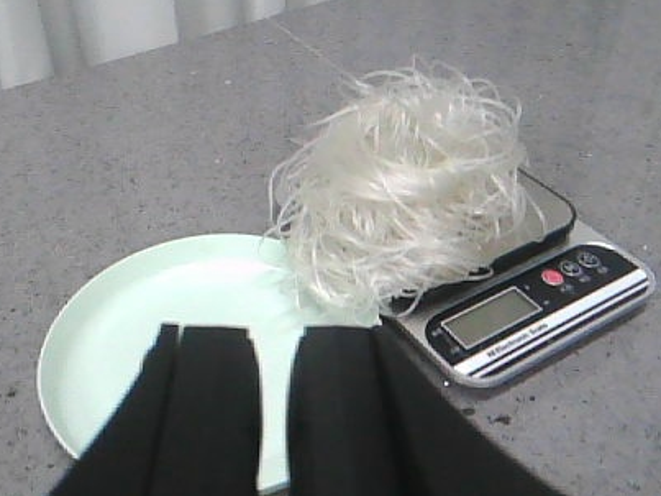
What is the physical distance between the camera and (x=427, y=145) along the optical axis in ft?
1.452

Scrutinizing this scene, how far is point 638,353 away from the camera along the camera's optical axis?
1.503 feet

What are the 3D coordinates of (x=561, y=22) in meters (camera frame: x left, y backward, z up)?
(-0.224, -0.788, 0.219)

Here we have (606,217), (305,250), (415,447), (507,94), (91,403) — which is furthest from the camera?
(507,94)

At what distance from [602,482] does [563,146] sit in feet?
0.957

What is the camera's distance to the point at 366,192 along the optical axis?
43.0 centimetres

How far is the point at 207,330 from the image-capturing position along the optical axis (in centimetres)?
11.1

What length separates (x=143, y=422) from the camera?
0.088 m

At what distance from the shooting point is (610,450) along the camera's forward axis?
1.344ft

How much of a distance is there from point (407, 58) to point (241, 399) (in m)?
0.669

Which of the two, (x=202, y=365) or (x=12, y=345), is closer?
(x=202, y=365)

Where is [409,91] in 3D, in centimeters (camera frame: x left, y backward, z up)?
(-4.5, -45.9, 9.0)

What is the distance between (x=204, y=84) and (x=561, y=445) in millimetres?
433

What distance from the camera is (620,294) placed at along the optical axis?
463 mm

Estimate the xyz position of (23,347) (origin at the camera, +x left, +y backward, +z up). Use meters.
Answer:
(0.174, -0.453, -0.056)

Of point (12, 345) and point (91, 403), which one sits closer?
point (91, 403)

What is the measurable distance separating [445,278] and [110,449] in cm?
37.0

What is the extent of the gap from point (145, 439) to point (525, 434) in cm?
35.7

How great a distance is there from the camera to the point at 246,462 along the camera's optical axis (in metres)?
0.085

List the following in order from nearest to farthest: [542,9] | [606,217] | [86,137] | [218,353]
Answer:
1. [218,353]
2. [606,217]
3. [86,137]
4. [542,9]

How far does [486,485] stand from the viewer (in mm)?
77

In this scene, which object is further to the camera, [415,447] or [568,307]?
[568,307]

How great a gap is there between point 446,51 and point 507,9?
0.380 ft
